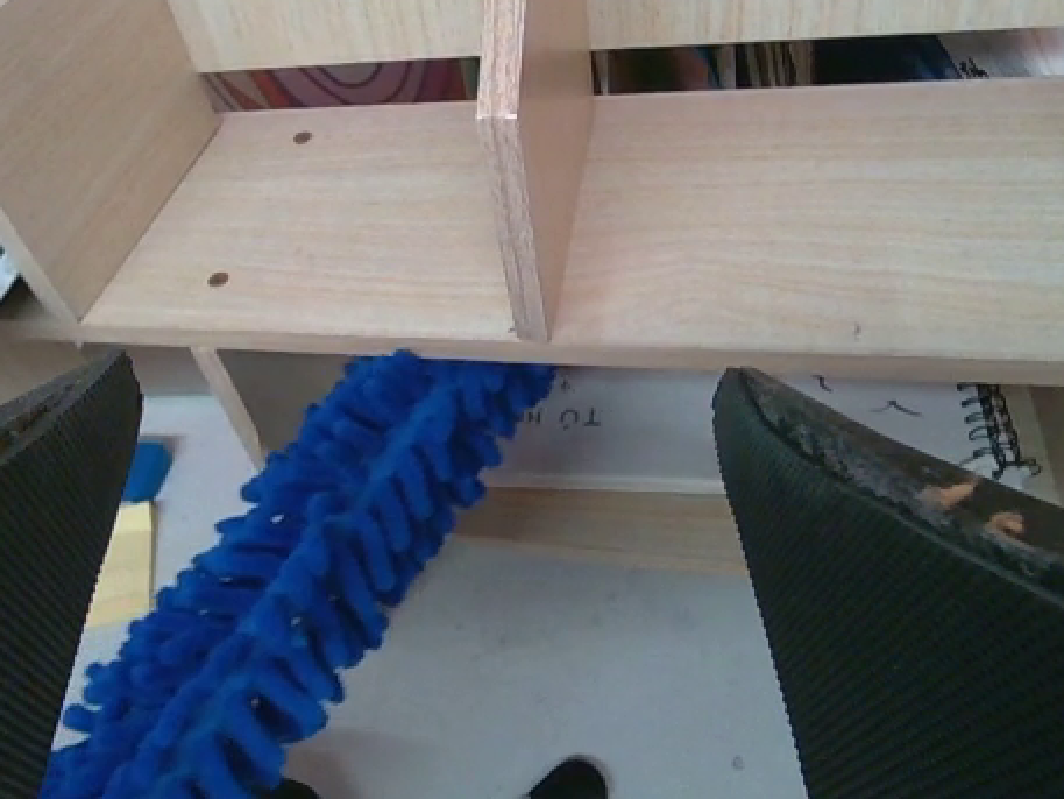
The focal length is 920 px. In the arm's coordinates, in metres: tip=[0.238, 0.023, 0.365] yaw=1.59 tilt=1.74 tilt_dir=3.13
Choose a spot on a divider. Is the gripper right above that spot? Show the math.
Divider: pixel (534, 47)
Spot straight below the gripper: (524, 702)
Offset right in the picture ≈ 0.026 m
Offset up in the picture ≈ 0.140 m
Picture right, in the arm's axes = (cos(yaw), sin(yaw)) = (cos(1.59), sin(1.59)) = (-0.019, 1.000)
Picture up, in the arm's axes = (-sin(yaw), cos(yaw)) = (-1.000, -0.019)
Move = offset right × picture right + offset up × picture up = 0.026 × (-0.019, 1.000) + 0.140 × (-1.000, -0.019) = (-0.140, 0.023) m
Goal = tip + move = (0.238, 0.023) + (-0.140, 0.023) = (0.098, 0.046) m
Distance to move = √((-0.140)² + 0.023²) = 0.142 m
Lined up (within 0.02 m)? 0.142 ≥ 0.02, so no
